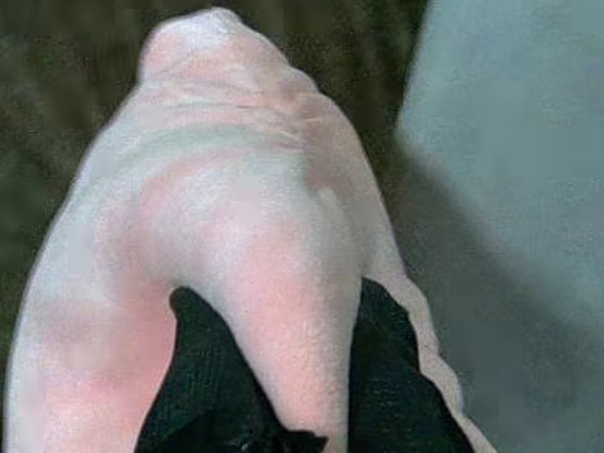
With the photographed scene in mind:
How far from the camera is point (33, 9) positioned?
0.414m

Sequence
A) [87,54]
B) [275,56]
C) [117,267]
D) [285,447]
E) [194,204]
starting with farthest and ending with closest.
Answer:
[87,54]
[275,56]
[117,267]
[194,204]
[285,447]

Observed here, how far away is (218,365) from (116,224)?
51mm

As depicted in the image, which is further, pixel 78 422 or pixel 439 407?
pixel 78 422

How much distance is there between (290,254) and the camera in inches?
2.74

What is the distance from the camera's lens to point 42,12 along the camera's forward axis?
414 mm

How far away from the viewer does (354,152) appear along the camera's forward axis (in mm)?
170

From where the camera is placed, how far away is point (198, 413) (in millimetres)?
62

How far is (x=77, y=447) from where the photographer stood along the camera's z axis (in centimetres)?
11.5

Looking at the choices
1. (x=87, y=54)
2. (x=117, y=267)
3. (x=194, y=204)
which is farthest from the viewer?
(x=87, y=54)

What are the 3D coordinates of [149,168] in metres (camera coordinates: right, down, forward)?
(-0.027, -0.010, 0.108)

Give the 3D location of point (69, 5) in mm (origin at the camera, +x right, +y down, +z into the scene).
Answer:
(-160, -152, 410)

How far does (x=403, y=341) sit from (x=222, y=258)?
2.3 cm

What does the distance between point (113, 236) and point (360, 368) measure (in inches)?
2.32

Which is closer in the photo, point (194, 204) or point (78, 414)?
point (194, 204)

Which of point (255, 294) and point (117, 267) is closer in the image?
point (255, 294)

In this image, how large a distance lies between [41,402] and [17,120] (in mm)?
374

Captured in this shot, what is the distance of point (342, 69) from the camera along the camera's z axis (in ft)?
1.312

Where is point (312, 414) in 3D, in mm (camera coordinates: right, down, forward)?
(1, 19, 62)

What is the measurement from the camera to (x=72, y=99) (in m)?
0.434

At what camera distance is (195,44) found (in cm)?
19.8

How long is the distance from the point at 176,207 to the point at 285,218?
25mm
